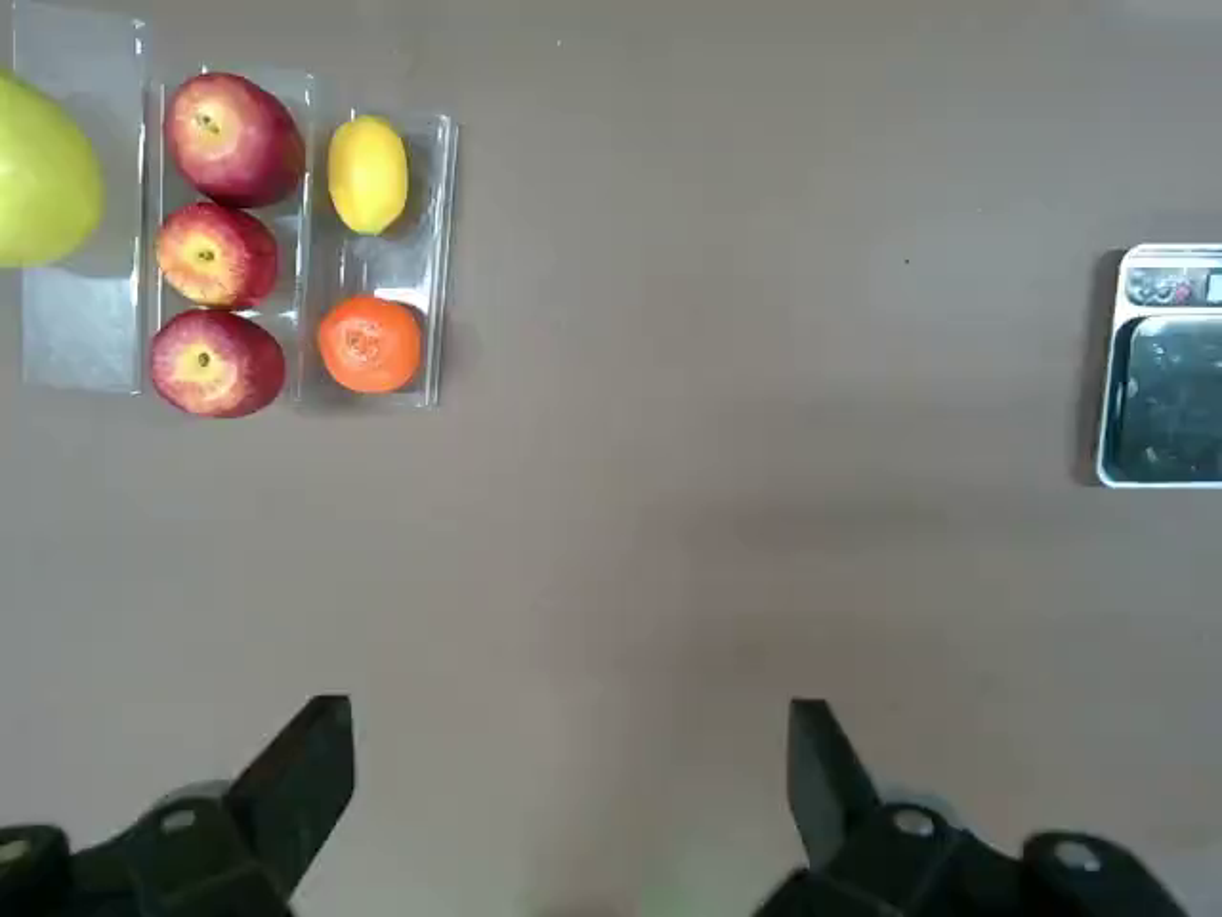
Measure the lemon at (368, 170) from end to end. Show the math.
Actual span ~ 8.3 cm
Endpoints: (368, 115), (368, 234)
Span in the image = 234 - 115 = 119 px
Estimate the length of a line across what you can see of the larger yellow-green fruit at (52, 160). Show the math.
Actual span ~ 9.0 cm
Endpoints: (52, 100), (52, 260)
Span in the image = 260 - 100 = 160 px
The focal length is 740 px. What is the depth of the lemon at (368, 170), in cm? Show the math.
Distance from the camera = focal length * actual span / span in the image = 740 * 8.3 / 119 = 51.6 cm
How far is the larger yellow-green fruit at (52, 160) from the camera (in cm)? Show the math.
Distance from the camera = focal length * actual span / span in the image = 740 * 9.0 / 160 = 41.6 cm
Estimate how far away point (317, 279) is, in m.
0.582
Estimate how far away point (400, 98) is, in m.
0.596
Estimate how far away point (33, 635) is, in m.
0.670
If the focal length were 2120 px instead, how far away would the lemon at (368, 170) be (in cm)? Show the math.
Distance from the camera = focal length * actual span / span in the image = 2120 * 8.3 / 119 = 147.9 cm
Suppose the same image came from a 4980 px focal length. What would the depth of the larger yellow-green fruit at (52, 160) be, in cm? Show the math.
Distance from the camera = focal length * actual span / span in the image = 4980 * 9.0 / 160 = 280.1 cm
